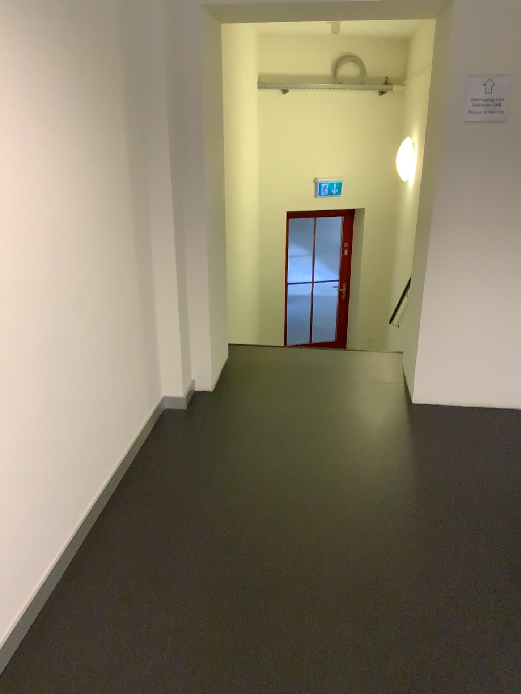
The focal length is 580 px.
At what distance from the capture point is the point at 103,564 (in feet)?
7.18

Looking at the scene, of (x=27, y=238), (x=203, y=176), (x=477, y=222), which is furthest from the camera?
(x=203, y=176)

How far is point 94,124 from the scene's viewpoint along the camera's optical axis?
91.2 inches

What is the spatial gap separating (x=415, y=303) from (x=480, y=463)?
0.95 m

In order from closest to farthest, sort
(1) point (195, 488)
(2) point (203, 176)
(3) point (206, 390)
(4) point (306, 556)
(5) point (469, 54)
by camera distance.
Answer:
(4) point (306, 556) < (1) point (195, 488) < (5) point (469, 54) < (2) point (203, 176) < (3) point (206, 390)

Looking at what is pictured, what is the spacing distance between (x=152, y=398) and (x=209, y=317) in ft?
2.08

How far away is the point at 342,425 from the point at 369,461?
14.5 inches

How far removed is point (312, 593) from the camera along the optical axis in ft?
6.74

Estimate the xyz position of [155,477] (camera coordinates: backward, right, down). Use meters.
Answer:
(-2.73, -0.49, 0.65)

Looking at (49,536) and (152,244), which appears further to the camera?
(152,244)

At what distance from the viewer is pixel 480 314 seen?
10.7 ft

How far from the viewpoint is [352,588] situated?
2080 millimetres

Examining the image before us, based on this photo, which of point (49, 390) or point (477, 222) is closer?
point (49, 390)

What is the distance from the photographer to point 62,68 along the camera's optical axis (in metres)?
2.01

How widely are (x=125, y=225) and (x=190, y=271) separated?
690mm

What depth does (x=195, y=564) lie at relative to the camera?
219 centimetres

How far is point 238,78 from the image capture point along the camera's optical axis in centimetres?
497

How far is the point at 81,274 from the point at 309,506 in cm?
136

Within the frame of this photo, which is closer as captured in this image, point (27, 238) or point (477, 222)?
point (27, 238)

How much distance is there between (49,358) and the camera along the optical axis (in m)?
2.01

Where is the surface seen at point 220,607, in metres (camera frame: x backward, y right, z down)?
(-1.99, -0.14, 0.92)

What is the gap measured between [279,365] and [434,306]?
118 centimetres

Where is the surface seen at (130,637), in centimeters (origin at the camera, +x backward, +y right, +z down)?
(-188, -42, 96)
